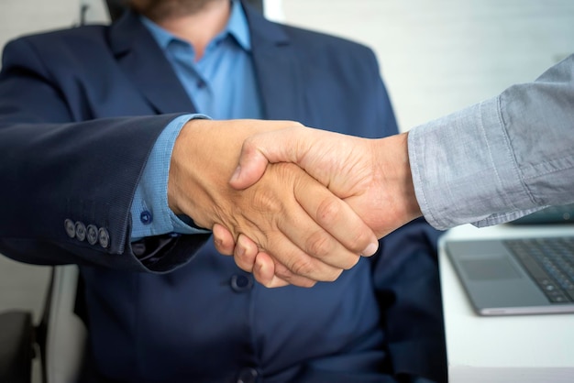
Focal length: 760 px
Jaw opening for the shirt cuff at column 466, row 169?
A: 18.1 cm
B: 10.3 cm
B
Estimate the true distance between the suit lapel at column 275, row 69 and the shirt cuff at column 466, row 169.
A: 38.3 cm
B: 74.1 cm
A
